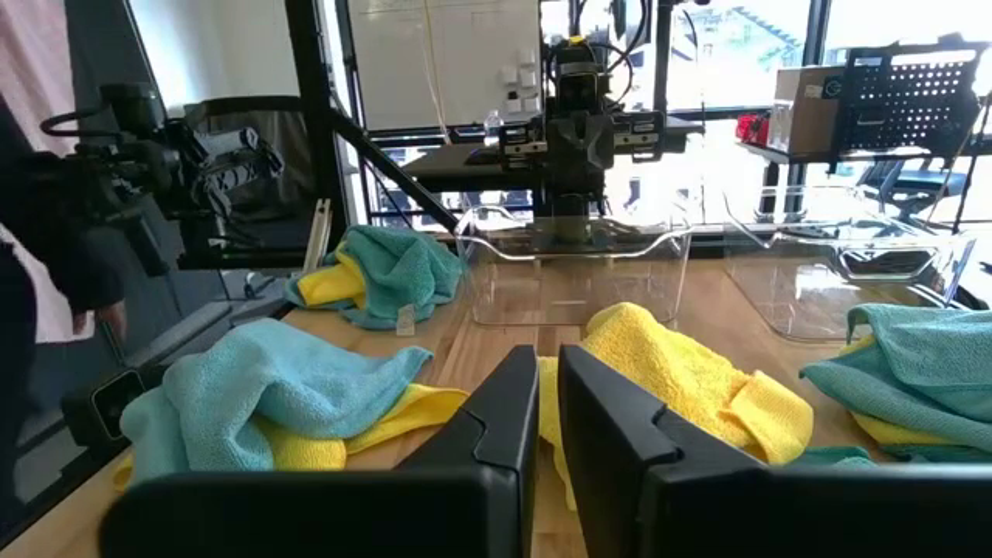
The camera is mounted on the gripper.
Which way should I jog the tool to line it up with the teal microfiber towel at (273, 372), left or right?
left
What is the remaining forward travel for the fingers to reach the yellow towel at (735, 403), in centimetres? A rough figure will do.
16
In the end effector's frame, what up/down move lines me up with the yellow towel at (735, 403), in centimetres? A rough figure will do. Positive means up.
-12
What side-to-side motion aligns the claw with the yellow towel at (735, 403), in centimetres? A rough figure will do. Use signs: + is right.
+13
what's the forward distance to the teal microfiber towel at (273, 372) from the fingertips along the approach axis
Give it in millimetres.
176
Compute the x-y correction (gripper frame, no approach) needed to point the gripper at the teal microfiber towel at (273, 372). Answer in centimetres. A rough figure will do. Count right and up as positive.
[-16, -11]
